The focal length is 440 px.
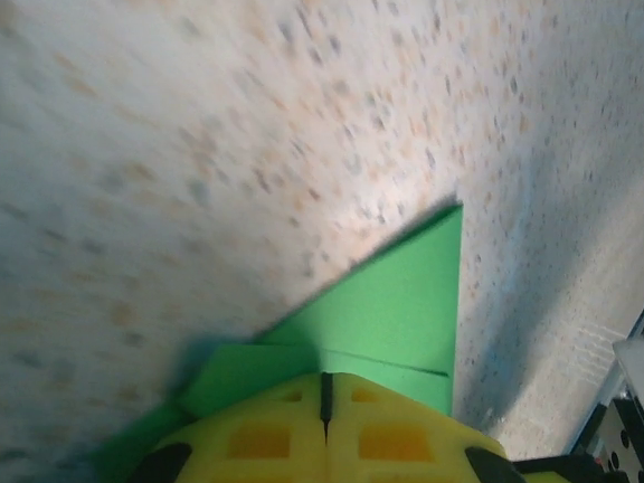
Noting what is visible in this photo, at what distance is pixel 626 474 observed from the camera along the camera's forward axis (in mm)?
161

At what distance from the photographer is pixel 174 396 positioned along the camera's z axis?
0.226ft

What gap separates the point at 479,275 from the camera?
0.142m

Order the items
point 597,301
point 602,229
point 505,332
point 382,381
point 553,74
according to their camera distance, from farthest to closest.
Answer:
point 597,301
point 602,229
point 505,332
point 553,74
point 382,381

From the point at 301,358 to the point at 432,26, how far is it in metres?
0.072

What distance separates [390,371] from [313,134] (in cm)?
6.9

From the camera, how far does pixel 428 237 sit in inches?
4.26

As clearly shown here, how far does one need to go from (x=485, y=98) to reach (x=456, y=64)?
1.9 centimetres

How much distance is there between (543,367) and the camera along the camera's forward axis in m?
0.249

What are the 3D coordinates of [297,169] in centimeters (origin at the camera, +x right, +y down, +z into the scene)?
(-0.4, -1.2, 7.4)

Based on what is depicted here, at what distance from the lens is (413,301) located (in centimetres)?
11.1

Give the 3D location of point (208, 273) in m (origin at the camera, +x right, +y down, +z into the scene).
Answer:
(-0.017, 0.005, 0.067)

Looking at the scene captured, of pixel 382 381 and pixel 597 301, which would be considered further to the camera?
pixel 597 301

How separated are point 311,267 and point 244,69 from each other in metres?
0.038

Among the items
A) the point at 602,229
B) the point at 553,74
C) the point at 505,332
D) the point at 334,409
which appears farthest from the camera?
the point at 602,229

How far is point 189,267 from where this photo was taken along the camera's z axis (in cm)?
6.4

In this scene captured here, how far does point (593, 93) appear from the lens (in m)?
0.175

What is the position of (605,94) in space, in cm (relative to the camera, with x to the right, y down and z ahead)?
(12.3, -6.4, 18.6)

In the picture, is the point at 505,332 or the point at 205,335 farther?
the point at 505,332

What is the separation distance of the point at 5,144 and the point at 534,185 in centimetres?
15.6

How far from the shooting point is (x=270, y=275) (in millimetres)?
76

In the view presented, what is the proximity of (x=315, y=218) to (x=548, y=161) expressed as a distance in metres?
0.118
